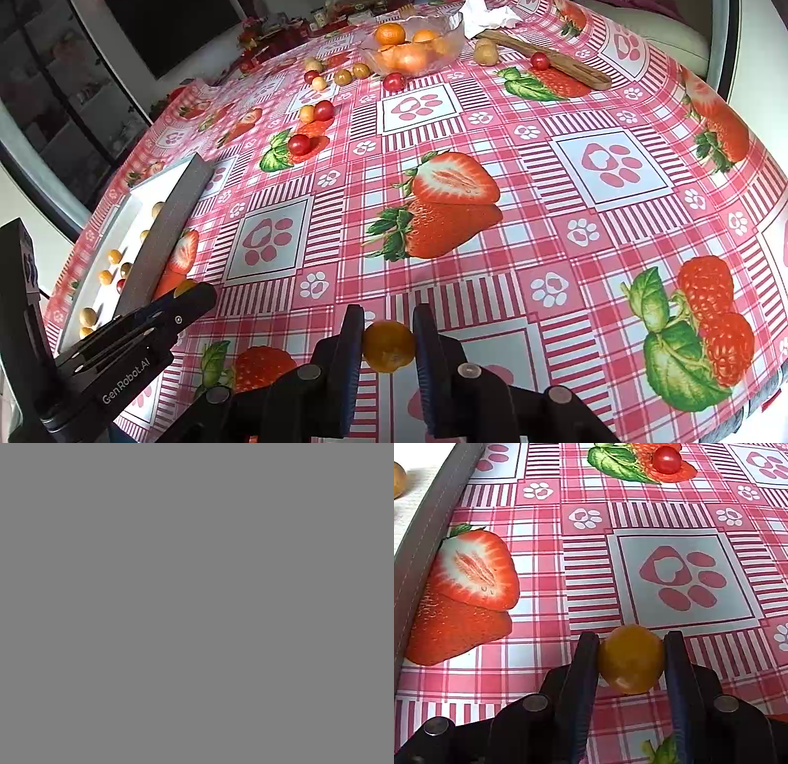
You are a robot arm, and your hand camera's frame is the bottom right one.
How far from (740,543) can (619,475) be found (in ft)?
0.319

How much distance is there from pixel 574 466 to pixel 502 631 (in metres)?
0.136

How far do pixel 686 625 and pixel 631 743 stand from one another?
0.210 ft

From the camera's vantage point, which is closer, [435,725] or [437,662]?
[435,725]

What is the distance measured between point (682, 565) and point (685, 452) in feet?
0.427

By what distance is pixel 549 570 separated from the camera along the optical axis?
0.562 feet

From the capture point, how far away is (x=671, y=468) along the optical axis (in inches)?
8.62

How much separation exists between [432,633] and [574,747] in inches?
4.00

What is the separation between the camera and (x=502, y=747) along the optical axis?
0.069 metres

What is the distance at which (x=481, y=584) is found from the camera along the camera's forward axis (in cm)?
16.4

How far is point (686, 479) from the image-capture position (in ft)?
0.737

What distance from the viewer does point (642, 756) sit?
0.122 metres

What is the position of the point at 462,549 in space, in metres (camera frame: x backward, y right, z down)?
(-0.175, -0.074, -0.029)

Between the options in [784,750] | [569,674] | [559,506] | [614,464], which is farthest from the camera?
[614,464]

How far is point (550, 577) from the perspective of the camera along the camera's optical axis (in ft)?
0.554

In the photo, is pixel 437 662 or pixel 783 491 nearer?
pixel 437 662

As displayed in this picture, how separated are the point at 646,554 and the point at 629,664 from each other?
0.086 meters

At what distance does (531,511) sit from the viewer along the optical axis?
196 millimetres

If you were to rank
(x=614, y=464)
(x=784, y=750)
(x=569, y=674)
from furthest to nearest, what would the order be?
(x=614, y=464) → (x=569, y=674) → (x=784, y=750)

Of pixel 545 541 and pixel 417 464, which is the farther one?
pixel 417 464

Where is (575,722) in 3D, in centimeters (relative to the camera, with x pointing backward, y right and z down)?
(-8.1, -0.4, 3.0)

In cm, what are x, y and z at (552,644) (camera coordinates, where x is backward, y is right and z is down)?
(-14.8, -1.8, 1.9)

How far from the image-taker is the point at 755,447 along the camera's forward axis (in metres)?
0.270
